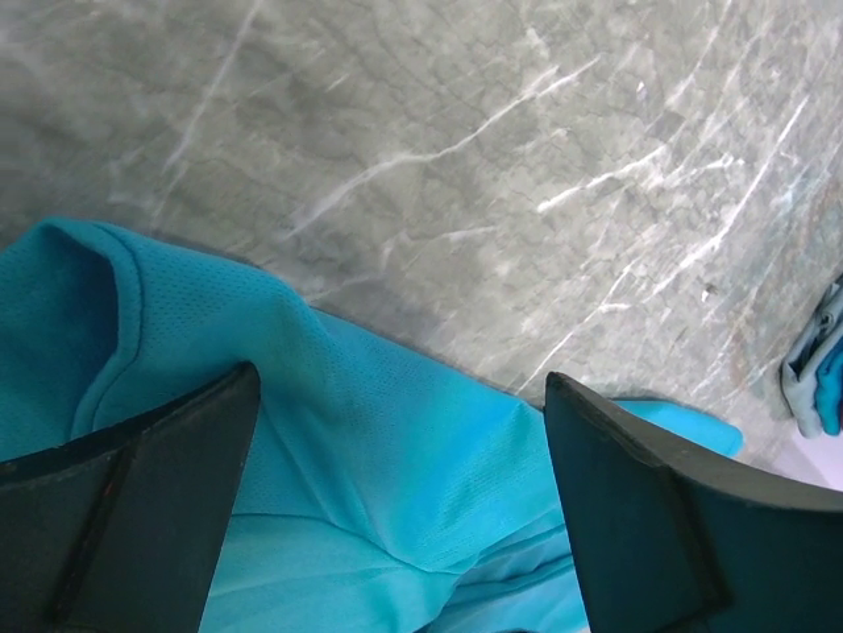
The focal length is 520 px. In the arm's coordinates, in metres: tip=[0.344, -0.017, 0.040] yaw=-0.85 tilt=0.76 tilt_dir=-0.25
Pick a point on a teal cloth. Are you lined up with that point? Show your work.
Teal cloth: at (397, 508)
Where the gripper would land if it went straight down: (359, 349)
Error right in the picture: about 0.010 m
Error up in the picture: about -0.072 m
Picture right, in the arm's axes = (cos(yaw), sin(yaw)) = (cos(-0.85), sin(-0.85)) = (0.660, -0.751)
Picture up, in the arm's axes = (-sin(yaw), cos(yaw)) = (0.751, 0.660)
Move = error right * picture right + error up * picture up = 0.010 * (0.660, -0.751) + (-0.072) * (0.751, 0.660) = (-0.047, -0.055) m
Goal = tip + move = (0.344, -0.017) + (-0.047, -0.055) = (0.297, -0.072) m
Length of the move = sqrt((-0.047)^2 + (-0.055)^2) = 0.072 m
Lined up (within 0.02 m)? 0.072 >= 0.02, so no
